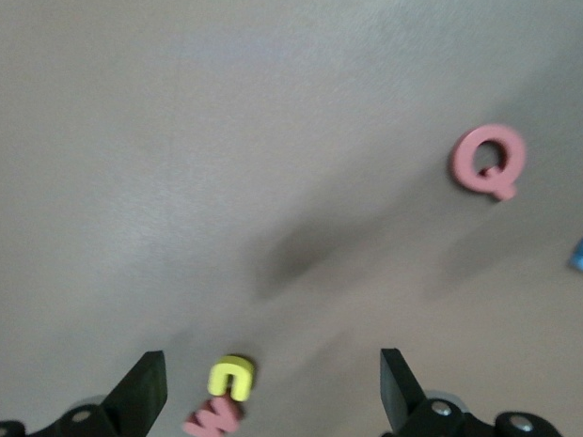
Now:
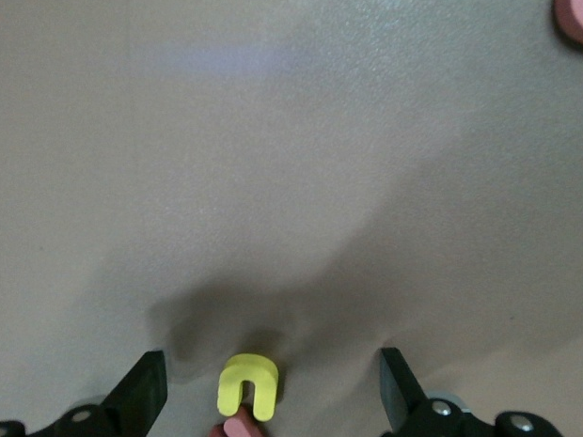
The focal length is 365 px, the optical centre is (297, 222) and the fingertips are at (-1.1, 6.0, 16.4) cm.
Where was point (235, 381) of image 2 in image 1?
[221, 374]
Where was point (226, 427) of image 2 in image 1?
[212, 402]
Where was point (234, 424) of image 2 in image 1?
[218, 401]
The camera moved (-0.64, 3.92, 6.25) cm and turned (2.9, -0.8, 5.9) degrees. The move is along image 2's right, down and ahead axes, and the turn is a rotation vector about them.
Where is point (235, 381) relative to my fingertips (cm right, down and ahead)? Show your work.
Same point in image 1: (221, 374)
Lens distortion: small
With the camera's turn undone = (221, 374) rotated by (-2.9, 0.8, -5.9) degrees = (242, 403)
Parallax in y = 403 − 381 = 22 px
Pixels from centre = 403 − 222 = 181 px
Depth = (focal length × move down − pixels from centre × move ahead) / parallax = (365 × 3.92 − 181 × 6.25) / 22 = (1430.8 − 1131.25) / 22 = 299.55 / 22 = 13.6 cm
Right of the camera = (x − centre x) × depth / focal length = (235 − 297) × 13.6 / 365 = -2.3 cm
Down from the camera = (y − centre y) × depth / focal length = (381 − 222) × 13.6 / 365 = 5.9 cm
From the fingertips = (right, down, depth) − fingertips = (-2.3, 5.9, 13.6) − (-1.1, 6.0, 16.4) = (-1.2, -0.1, -2.8) cm
Would closing now pinch that exact spot? maybe
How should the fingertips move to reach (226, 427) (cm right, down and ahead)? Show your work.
Same point in image 1: (212, 402)
Lens distortion: small
With the camera's turn undone = (212, 402) rotated by (-2.9, 0.8, -5.9) degrees = (235, 433)
Parallax in x = 235 − 226 = 9 px, too small to triangulate
Depth ≈ 14.5 cm
Right of the camera = (x − centre x) × depth / focal length = (226 − 297) × 14.5 / 365 = -2.8 cm
Down from the camera = (y − centre y) × depth / focal length = (427 − 222) × 14.5 / 365 = 8.1 cm
From the fingertips = (right, down, depth) − fingertips = (-2.8, 8.1, 14.5) − (-1.1, 6.0, 16.4) = (-1.7, 2.1, -1.9) cm
Would closing now pinch that exact spot? no
